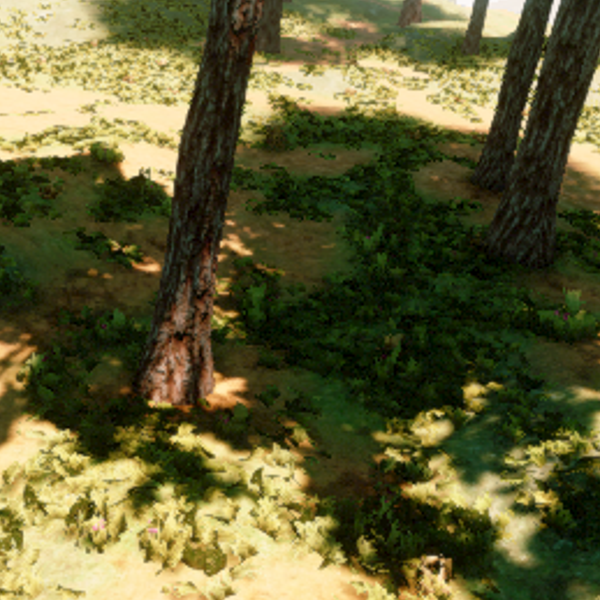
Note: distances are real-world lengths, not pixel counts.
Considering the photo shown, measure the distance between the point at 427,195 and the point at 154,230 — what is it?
579 centimetres

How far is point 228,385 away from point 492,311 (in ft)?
12.9

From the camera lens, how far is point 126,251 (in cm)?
1152

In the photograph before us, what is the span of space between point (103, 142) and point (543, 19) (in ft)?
31.6

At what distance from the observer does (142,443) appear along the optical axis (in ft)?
24.7

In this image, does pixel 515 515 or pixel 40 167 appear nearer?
pixel 515 515

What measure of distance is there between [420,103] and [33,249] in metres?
16.5

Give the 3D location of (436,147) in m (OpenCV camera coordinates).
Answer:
(3.65, -4.24, 19.87)

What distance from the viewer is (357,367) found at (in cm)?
927

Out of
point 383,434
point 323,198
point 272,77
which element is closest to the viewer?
point 383,434

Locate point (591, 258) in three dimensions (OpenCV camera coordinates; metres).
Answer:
(4.74, -0.80, 12.56)

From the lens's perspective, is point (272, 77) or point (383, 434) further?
point (272, 77)

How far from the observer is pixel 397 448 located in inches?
320

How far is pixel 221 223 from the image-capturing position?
312 inches

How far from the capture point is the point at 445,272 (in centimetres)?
1184

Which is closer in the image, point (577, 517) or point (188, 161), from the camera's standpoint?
point (577, 517)

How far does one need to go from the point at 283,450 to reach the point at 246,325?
9.91 ft

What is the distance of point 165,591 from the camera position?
590cm

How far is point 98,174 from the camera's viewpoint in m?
13.7

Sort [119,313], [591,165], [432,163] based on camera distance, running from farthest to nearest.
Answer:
[591,165] > [432,163] > [119,313]

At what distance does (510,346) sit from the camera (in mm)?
9420

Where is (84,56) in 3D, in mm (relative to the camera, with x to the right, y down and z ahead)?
(-7631, -8616, 24590)

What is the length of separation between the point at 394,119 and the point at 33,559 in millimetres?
17932
